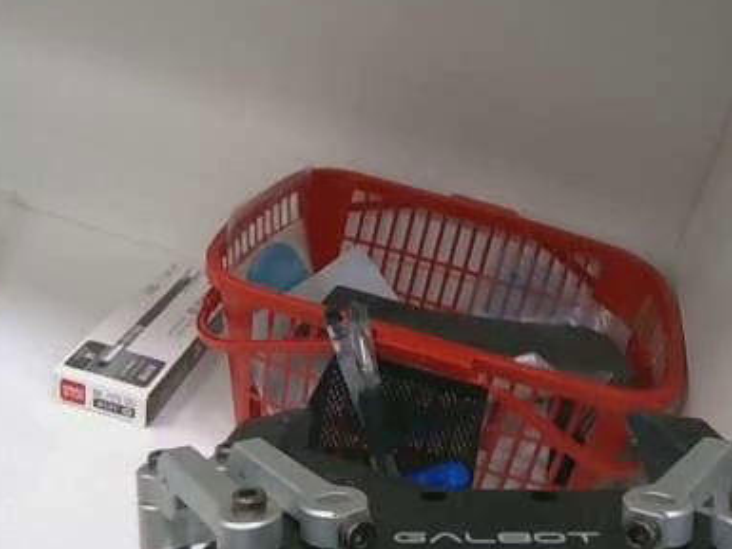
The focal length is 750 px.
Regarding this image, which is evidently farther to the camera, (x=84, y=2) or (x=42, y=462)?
(x=84, y=2)

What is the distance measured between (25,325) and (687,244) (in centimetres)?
42.0

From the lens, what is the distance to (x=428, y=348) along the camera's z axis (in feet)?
1.10

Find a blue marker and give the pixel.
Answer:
[440,473]

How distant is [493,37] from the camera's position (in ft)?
1.48

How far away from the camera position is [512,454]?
368 mm

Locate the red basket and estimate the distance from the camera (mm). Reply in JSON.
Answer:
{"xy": [440, 291], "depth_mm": 519}

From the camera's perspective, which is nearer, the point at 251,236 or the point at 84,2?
the point at 251,236

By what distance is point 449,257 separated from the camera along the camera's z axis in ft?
1.68

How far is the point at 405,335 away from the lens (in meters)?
0.34

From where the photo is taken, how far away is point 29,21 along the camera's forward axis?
54.8 cm

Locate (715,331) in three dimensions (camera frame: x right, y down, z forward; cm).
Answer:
(16.3, 2.7, 33.4)

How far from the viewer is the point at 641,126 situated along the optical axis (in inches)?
17.66

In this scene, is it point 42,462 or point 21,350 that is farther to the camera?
point 21,350

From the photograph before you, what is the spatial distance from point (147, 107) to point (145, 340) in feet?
0.61

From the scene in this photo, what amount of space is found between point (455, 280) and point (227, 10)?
23.7cm

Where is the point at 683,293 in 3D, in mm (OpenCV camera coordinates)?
(187, 11, 422)

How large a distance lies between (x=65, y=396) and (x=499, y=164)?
0.975 feet

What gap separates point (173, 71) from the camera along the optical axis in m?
0.53
